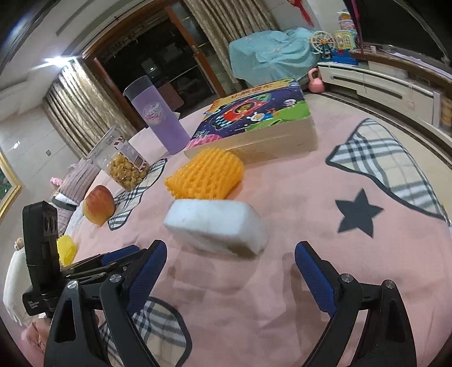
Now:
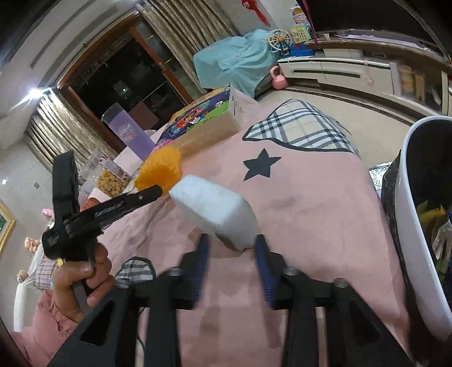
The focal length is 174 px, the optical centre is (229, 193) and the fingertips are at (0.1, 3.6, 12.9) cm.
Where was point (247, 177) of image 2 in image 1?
[342, 228]
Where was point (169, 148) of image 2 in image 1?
[224, 150]
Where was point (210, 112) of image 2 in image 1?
[279, 110]
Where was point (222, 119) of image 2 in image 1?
[299, 126]
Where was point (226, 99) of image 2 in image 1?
[300, 99]
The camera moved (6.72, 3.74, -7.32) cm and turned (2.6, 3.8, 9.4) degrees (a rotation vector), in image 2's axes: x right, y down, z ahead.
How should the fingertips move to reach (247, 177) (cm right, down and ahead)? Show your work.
Match in image 1: (342, 228)
Lens distortion: too large to triangulate
Depth by eye: about 19.4 cm
Right of the camera = (x - centre x) * depth / focal length = (247 - 229) * 19.4 / 174 = 2.0 cm
Down from the camera = (y - centre y) * depth / focal length = (177 - 193) * 19.4 / 174 = -1.8 cm
Offset = (right, down, depth) - fingertips = (2.0, -1.8, 19.4) - (0.1, 3.6, 12.9) = (1.9, -5.4, 6.5) cm
Between the fingers? no
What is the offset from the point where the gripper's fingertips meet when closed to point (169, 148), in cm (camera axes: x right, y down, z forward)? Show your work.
Match in image 1: (224, 150)
Lens distortion: too large to triangulate
Depth by eye: about 25.1 cm
Right of the camera: about -9.3 cm
Down from the camera: about -7.0 cm
Offset = (right, down, depth) - fingertips = (-9.3, -7.0, 25.1) - (0.1, 3.6, 12.9) = (-9.4, -10.6, 12.2) cm
Between the fingers? no
